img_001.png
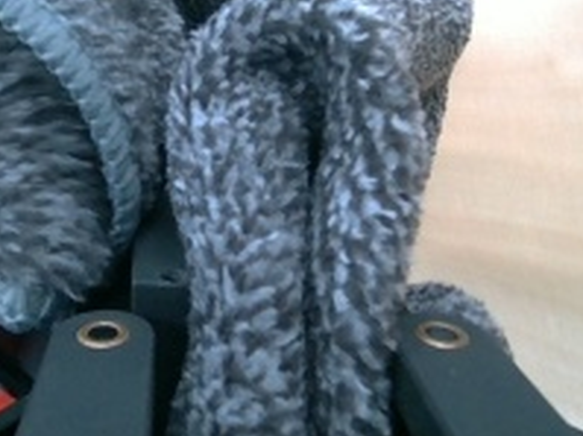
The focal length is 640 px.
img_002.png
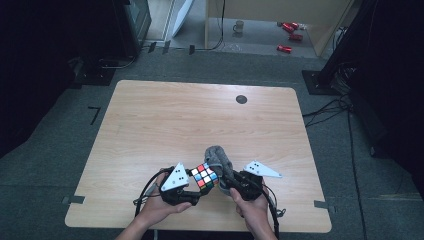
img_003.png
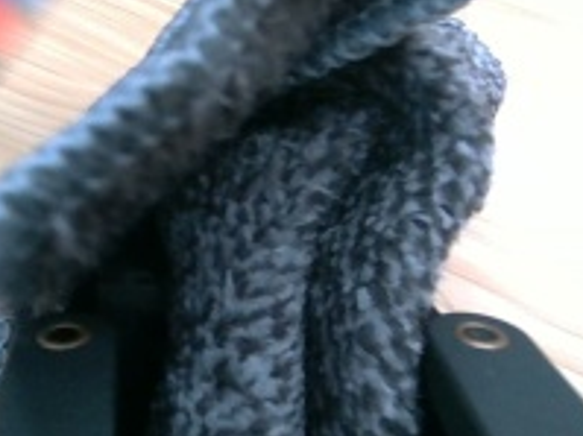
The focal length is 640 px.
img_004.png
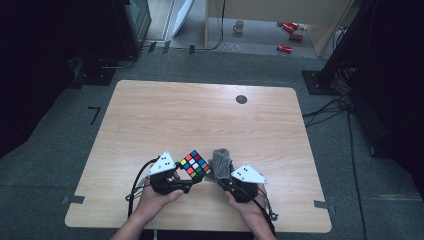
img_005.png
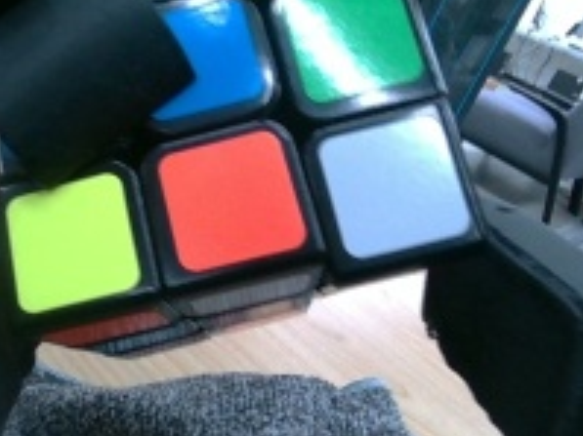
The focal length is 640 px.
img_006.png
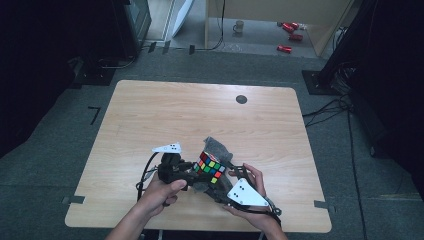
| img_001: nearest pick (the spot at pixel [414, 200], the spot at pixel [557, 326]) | The spot at pixel [414, 200] |
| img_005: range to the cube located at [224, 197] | 8.4 cm |
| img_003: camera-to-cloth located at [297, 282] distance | 7.7 cm |
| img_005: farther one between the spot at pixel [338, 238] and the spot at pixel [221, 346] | The spot at pixel [221, 346] |
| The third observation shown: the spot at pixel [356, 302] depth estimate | 7.6 cm |
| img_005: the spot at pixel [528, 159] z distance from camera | 302.8 cm |
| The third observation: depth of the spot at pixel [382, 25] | 7.8 cm |
